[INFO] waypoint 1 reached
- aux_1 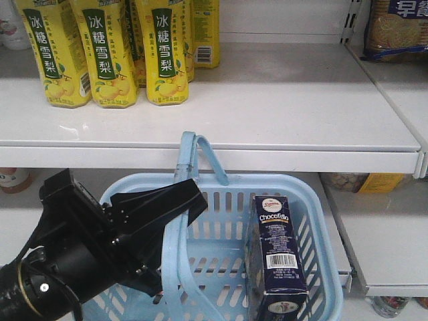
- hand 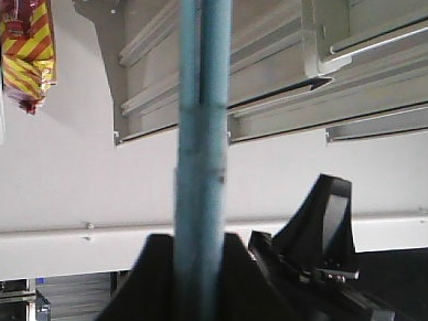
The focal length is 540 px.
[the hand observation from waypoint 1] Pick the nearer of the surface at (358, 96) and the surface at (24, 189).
the surface at (358, 96)
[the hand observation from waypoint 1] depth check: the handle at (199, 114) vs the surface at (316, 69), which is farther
the surface at (316, 69)
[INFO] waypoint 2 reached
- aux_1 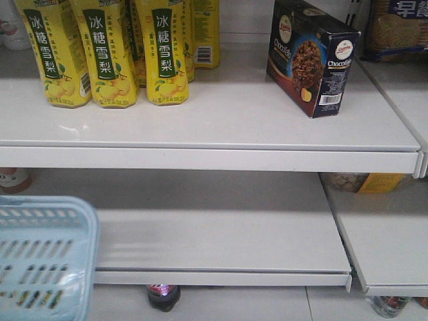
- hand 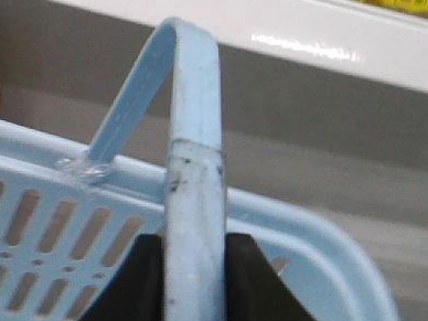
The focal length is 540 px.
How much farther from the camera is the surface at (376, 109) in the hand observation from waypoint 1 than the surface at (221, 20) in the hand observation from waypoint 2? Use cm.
58.6 centimetres
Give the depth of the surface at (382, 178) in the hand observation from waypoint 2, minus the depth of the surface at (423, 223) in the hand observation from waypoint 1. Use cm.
-101.4 centimetres
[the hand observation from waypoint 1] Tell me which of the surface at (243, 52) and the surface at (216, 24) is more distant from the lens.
the surface at (243, 52)
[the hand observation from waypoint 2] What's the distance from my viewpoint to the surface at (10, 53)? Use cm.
about 53.2 centimetres
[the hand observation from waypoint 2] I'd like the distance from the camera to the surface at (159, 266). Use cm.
about 10.1 centimetres
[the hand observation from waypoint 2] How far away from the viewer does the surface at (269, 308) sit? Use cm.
about 9.0 centimetres
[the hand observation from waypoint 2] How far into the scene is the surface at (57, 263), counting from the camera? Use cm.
about 29.2 centimetres
